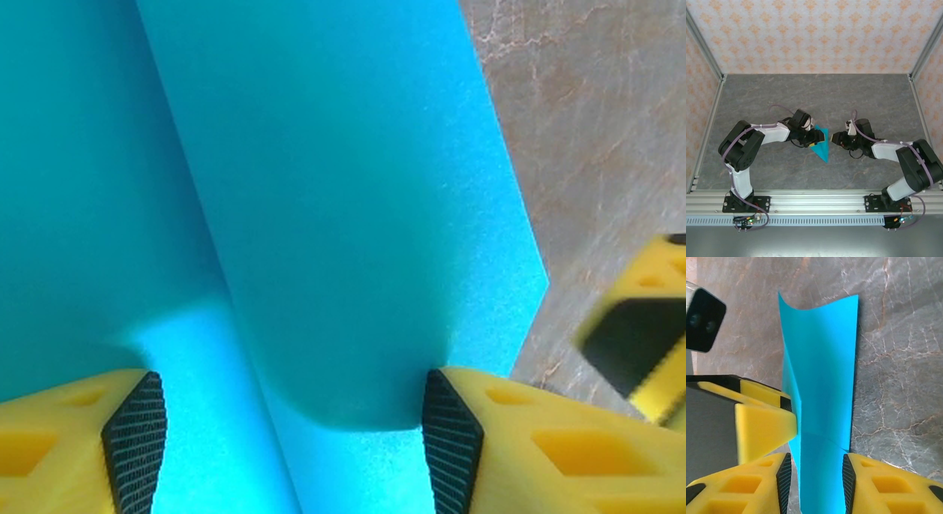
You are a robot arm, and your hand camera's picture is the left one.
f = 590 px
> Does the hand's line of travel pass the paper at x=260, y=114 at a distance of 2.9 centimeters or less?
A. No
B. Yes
A.
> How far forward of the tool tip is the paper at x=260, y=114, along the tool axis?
0.008 meters.
